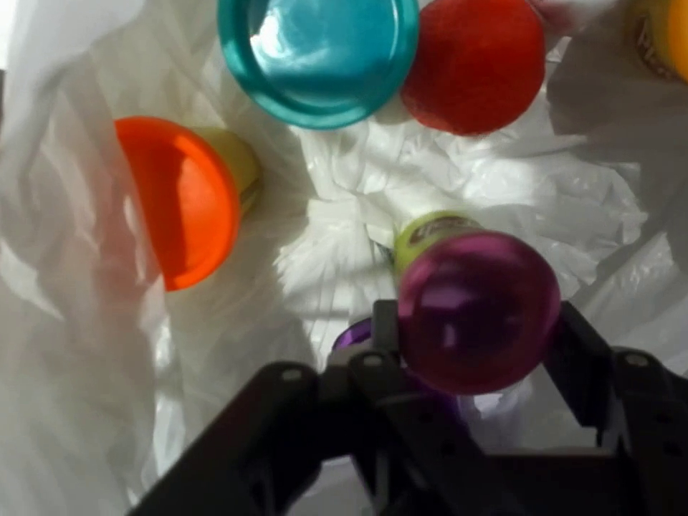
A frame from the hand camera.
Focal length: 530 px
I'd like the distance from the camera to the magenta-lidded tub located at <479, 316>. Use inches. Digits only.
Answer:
6
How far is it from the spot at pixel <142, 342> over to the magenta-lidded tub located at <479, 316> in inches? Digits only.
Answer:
4
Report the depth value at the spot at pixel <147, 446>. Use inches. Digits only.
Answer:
6
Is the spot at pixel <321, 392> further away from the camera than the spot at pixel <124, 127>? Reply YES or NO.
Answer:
NO
